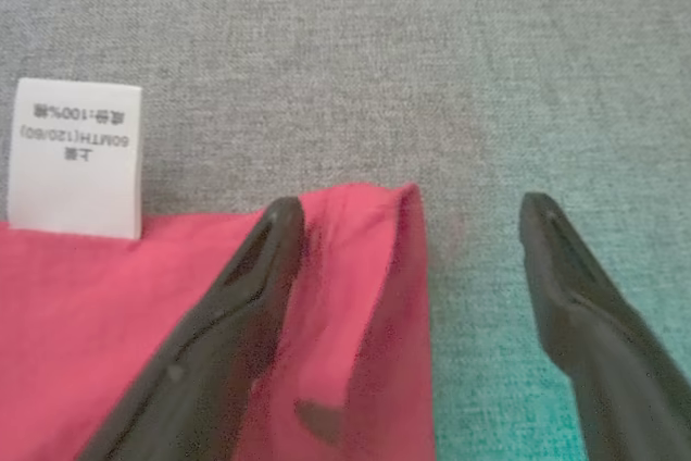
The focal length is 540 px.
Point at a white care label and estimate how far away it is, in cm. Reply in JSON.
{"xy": [76, 124], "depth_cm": 10.8}
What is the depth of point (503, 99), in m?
0.132
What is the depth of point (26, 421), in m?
0.096
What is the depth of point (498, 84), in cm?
13.4
